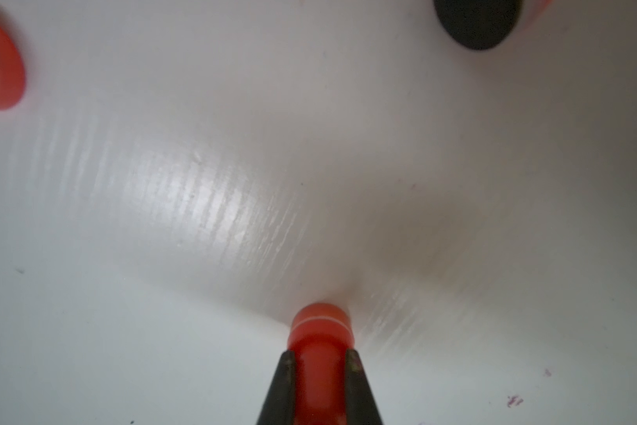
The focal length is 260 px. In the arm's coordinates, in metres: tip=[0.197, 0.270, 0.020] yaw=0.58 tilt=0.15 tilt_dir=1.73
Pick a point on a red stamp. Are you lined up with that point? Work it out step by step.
Red stamp: at (319, 335)
Where the gripper would land: (318, 331)
Error right in the picture ~ 0.000 m
Error up in the picture ~ 0.013 m
Picture right, in the arm's axes = (cos(yaw), sin(yaw)) = (cos(0.58), sin(0.58)) = (0.836, 0.548)
Picture up, in the arm's axes = (-sin(yaw), cos(yaw)) = (-0.548, 0.836)
Move = error right * picture right + error up * picture up = 0.000 * (0.836, 0.548) + 0.013 * (-0.548, 0.836) = (-0.007, 0.011) m
New position = tip + move = (0.197, 0.270) + (-0.007, 0.011) = (0.190, 0.281) m
Distance to move = sqrt((-0.007)**2 + 0.011**2) = 0.013 m
Lined up (within 0.02 m)? 0.013 < 0.02, so yes
